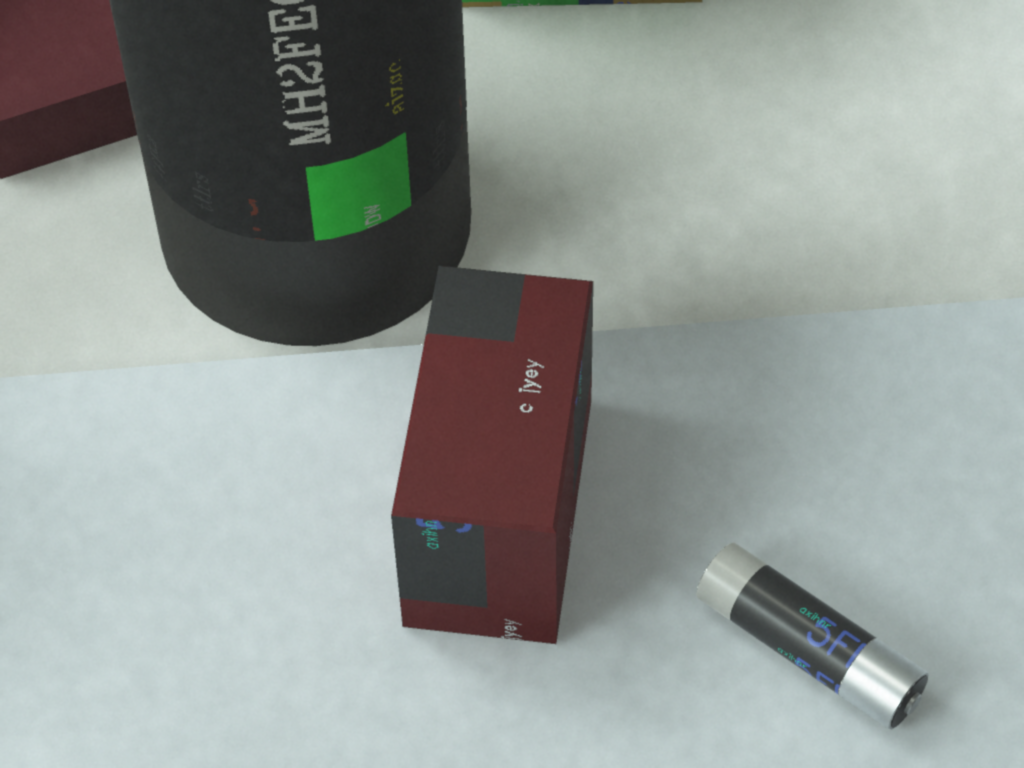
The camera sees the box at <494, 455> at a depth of 21 inches.
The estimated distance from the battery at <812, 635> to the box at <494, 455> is 3 inches.
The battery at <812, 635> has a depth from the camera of 21 inches.
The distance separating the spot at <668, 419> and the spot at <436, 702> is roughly 3 inches.
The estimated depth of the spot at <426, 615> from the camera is 21 inches.
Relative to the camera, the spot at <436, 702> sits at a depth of 21 inches.
